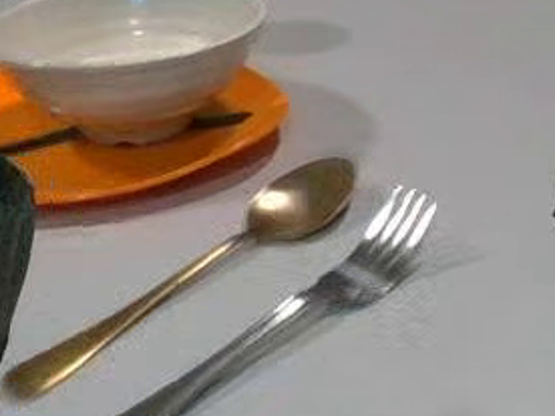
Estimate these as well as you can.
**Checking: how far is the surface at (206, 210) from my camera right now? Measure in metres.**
Approximately 0.402 metres.

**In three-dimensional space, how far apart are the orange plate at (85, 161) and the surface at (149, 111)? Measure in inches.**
Somewhere around 2.1 inches.

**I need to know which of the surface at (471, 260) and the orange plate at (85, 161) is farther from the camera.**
That would be the orange plate at (85, 161).

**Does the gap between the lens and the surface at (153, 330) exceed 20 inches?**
no

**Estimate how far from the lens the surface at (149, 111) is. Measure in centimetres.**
Roughly 41.9 centimetres.

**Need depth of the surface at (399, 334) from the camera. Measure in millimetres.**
Looks like 320 millimetres.

